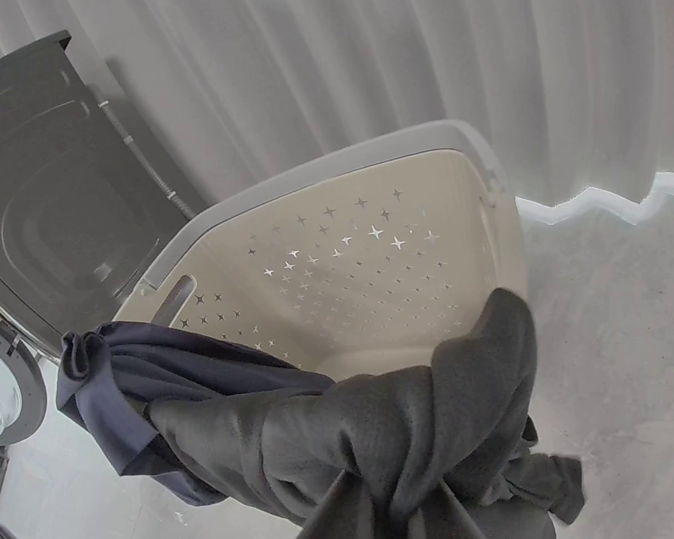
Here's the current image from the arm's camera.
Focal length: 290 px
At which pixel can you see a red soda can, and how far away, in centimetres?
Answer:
red soda can not found
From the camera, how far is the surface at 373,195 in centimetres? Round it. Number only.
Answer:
29
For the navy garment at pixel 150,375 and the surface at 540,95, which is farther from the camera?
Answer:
surface at 540,95
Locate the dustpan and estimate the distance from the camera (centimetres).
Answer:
not found
